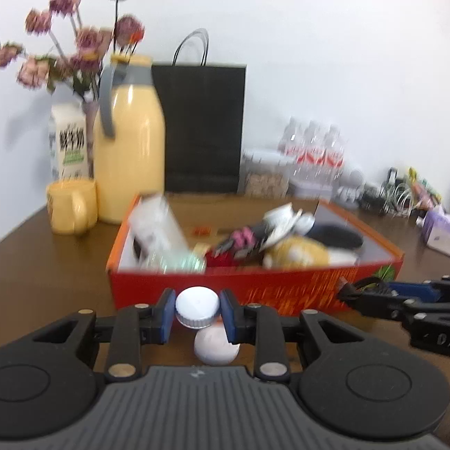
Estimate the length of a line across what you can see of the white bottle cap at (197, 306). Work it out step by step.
Real span ≈ 2.4 cm
Edge pixels: (197, 286), (197, 330)
Apparent span = 330 − 286 = 44 px
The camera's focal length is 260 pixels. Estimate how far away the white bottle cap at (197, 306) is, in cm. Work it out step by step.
Depth = focal length × real span / apparent span = 260 × 2.4 / 44 = 14.2 cm
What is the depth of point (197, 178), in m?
0.589
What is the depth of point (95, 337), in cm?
8.8
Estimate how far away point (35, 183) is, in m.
0.684
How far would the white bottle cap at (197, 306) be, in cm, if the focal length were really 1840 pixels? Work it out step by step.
Depth = focal length × real span / apparent span = 1840 × 2.4 / 44 = 100.4 cm
